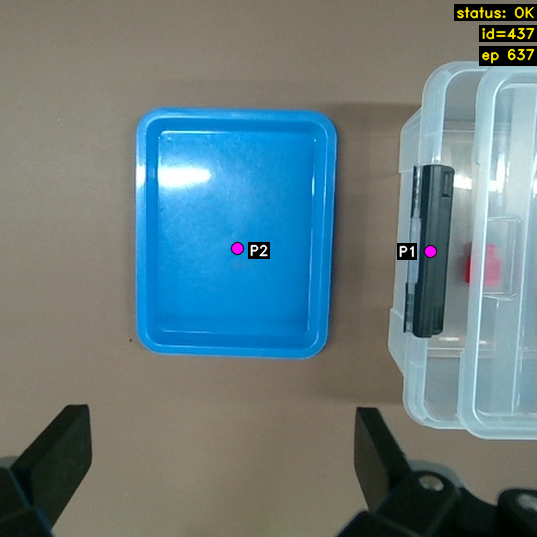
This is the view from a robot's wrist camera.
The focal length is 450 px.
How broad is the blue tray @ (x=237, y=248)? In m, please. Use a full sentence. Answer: The breadth of the blue tray @ (x=237, y=248) is about 0.27 metres.
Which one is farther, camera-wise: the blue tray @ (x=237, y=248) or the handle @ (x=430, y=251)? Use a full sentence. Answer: Comparing the blue tray @ (x=237, y=248) with the handle @ (x=430, y=251), the object at greater depth is the blue tray.
